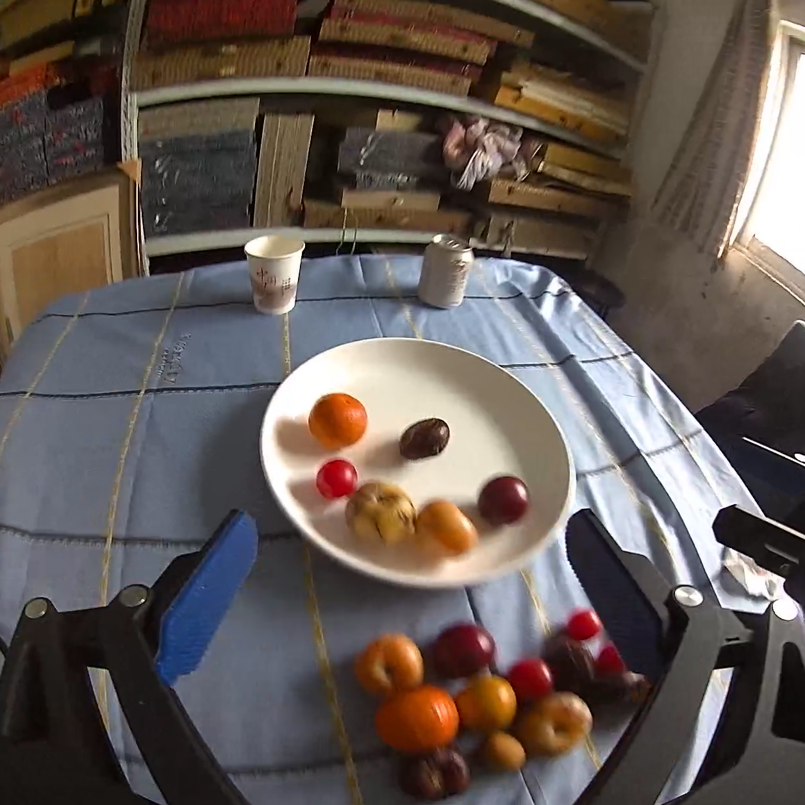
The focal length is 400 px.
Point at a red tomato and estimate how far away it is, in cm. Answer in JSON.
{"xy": [336, 478], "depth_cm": 26.9}
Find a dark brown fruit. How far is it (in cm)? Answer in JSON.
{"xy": [424, 438], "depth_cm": 31.2}
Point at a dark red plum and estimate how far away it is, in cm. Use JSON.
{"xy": [503, 500], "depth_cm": 27.2}
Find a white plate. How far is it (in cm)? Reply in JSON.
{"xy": [481, 369], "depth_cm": 39.4}
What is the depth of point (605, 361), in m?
0.51
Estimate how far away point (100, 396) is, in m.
0.31
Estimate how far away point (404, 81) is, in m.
0.92
